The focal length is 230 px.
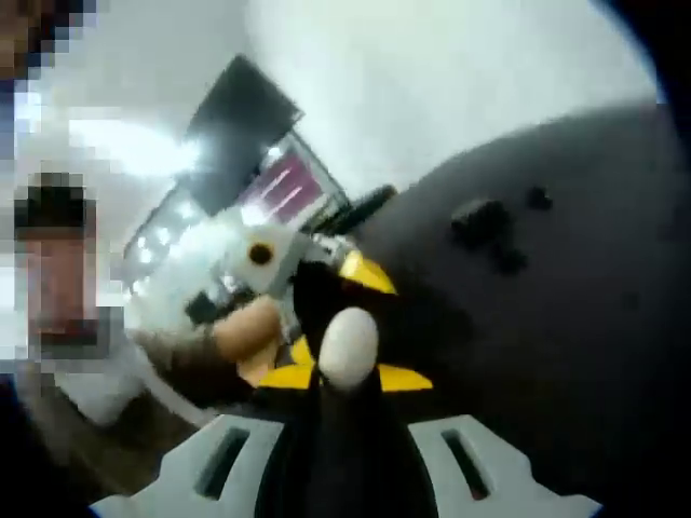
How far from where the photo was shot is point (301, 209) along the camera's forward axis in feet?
2.462

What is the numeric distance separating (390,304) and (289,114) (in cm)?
62.5

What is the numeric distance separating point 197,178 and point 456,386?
3.383ft

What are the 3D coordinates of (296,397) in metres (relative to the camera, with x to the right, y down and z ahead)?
(-0.019, 0.052, 0.074)

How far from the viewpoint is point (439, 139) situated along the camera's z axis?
71.2 centimetres

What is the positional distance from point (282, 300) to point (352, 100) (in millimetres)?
1082

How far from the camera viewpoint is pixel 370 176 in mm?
1464

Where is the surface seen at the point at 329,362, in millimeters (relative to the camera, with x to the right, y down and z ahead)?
(-8, 46, 97)

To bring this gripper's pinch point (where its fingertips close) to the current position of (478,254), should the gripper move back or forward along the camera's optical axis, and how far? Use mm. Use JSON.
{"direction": "forward", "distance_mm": 34}

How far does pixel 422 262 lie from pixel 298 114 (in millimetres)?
581

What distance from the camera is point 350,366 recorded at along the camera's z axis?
93mm

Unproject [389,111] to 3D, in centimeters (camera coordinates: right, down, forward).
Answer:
(17.9, -63.0, 80.8)

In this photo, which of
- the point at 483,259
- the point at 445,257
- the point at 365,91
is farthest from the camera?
the point at 365,91

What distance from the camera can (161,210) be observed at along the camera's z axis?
2.105m

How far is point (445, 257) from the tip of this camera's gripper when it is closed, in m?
0.119

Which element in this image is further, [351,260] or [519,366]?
[351,260]

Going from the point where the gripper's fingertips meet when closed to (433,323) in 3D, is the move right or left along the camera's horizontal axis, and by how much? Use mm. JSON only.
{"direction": "right", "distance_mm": 44}

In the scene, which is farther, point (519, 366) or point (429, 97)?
point (429, 97)

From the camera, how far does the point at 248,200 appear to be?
0.818 metres

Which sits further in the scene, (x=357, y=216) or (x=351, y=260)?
(x=357, y=216)

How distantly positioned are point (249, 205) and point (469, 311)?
871mm

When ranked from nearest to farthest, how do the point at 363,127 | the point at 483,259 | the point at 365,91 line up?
the point at 483,259
the point at 365,91
the point at 363,127

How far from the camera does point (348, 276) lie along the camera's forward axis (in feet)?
0.506

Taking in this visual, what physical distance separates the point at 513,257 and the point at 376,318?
4.70 inches

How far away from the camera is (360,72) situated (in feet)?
2.334

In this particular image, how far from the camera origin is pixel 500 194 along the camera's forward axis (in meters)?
0.213

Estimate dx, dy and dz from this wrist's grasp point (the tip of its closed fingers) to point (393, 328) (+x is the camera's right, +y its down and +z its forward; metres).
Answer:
(0.023, -0.005, 0.032)
